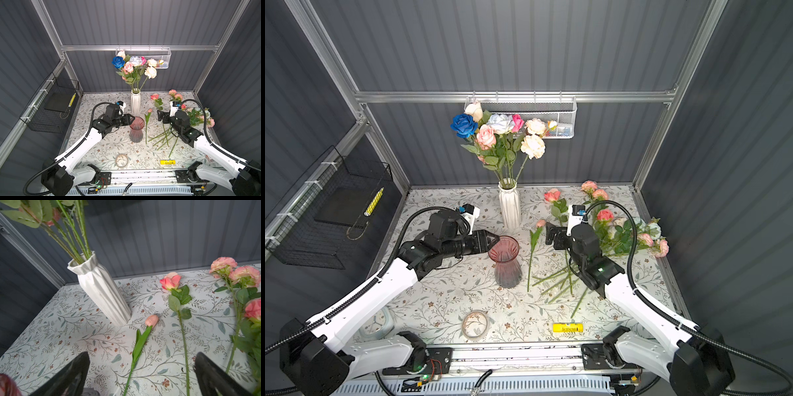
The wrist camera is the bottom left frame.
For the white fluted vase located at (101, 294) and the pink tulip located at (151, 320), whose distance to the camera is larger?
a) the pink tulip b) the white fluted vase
a)

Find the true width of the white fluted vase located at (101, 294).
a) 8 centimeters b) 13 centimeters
a)

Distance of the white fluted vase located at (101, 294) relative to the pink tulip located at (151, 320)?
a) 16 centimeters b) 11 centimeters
a)

